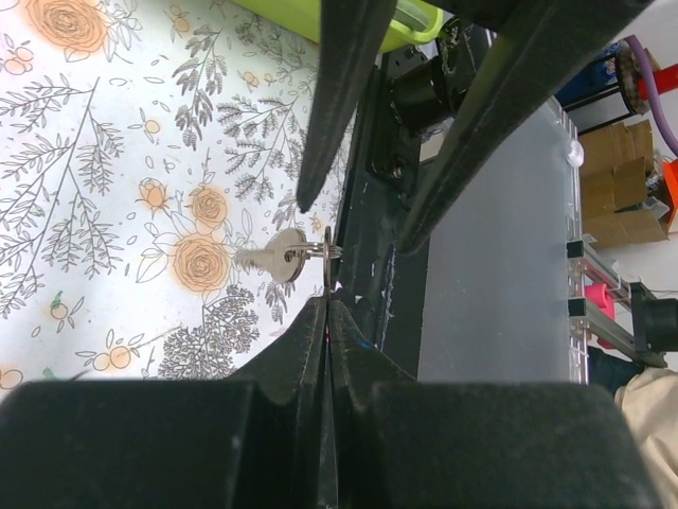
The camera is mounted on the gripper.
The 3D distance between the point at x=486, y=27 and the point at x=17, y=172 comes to 24.2 cm.
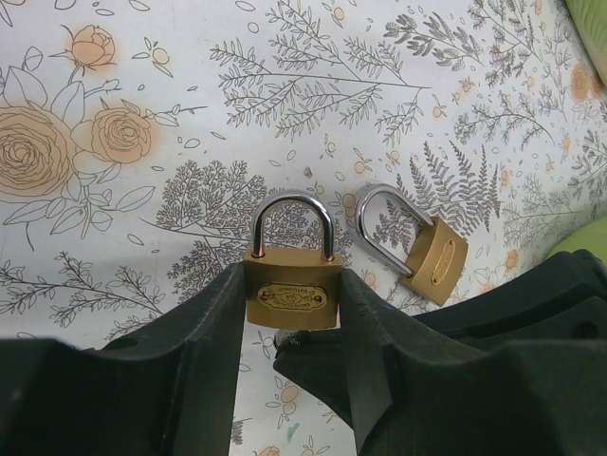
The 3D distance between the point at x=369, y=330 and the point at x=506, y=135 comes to 32.3 cm.
